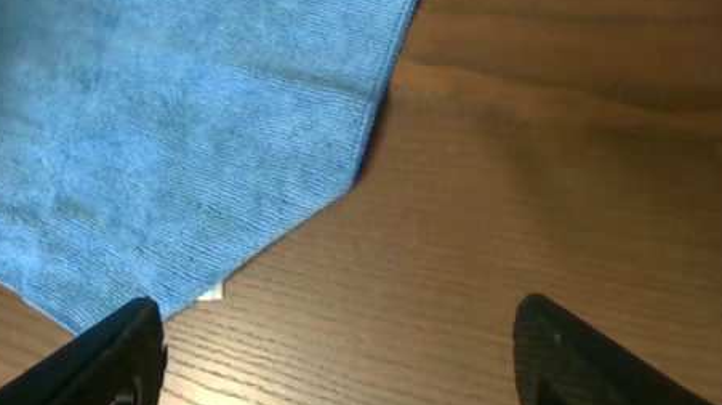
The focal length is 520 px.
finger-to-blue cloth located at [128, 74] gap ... 21.4 cm
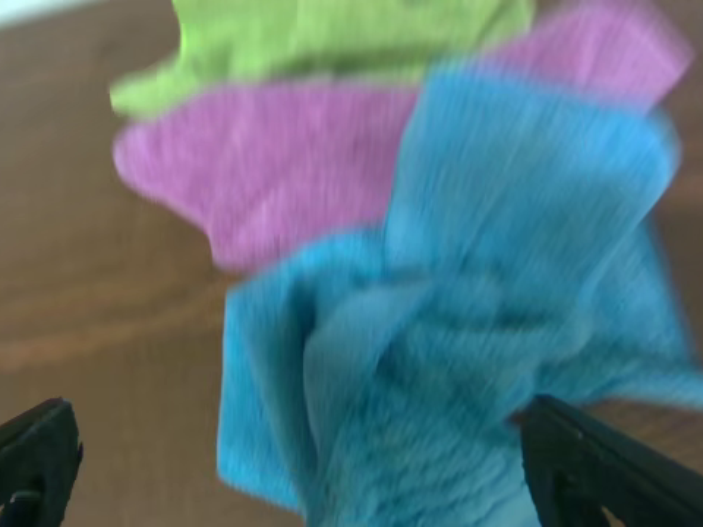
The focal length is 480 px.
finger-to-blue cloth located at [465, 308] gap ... 10.3 cm
